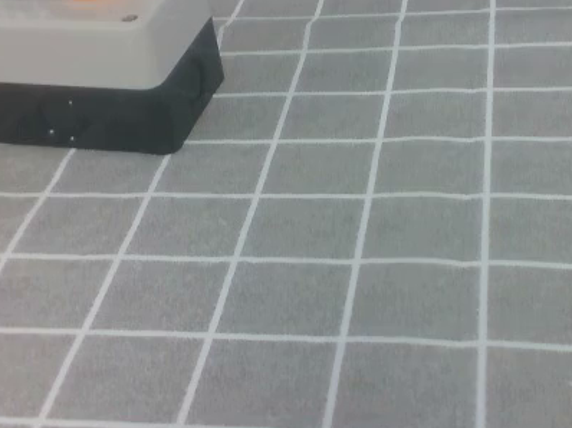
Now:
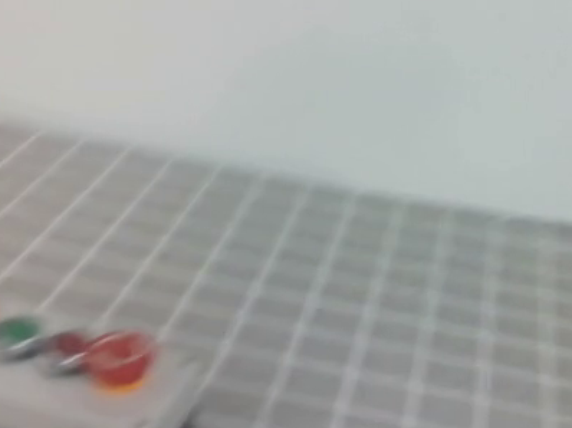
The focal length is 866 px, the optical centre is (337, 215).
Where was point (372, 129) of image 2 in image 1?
out of view
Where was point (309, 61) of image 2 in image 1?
out of view
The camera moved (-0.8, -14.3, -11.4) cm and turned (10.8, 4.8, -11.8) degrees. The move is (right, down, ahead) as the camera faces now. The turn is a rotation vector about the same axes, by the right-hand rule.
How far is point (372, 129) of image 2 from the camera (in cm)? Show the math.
In image 1: out of view, so can't triangulate
Estimated depth ≈ 79.2 cm
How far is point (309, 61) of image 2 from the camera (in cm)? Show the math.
In image 1: out of view, so can't triangulate
Estimated depth ≈ 77.1 cm
